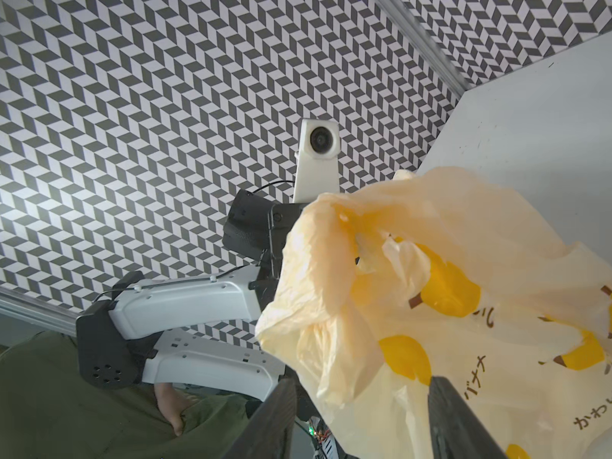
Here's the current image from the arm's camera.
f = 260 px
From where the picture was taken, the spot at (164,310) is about 14.1 inches away.
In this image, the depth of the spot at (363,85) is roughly 25.7 inches.
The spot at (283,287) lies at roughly 4.8 inches from the camera.
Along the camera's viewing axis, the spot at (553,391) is 5.5 inches out.
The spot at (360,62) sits 25.2 inches from the camera.
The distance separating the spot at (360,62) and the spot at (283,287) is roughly 26.8 inches.
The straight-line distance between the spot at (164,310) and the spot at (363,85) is 24.7 inches.
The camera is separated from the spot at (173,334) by 16.7 inches.
